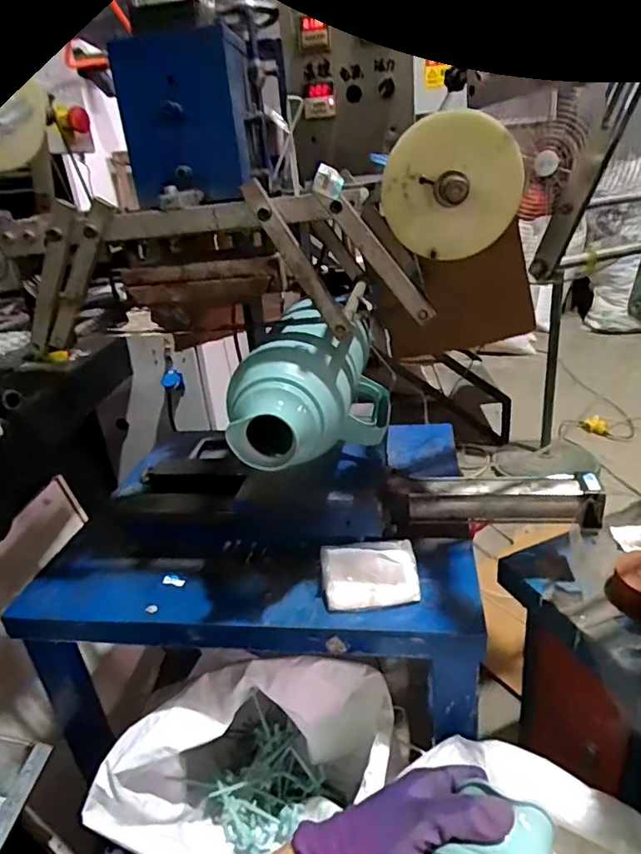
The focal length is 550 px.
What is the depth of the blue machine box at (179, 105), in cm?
58.0
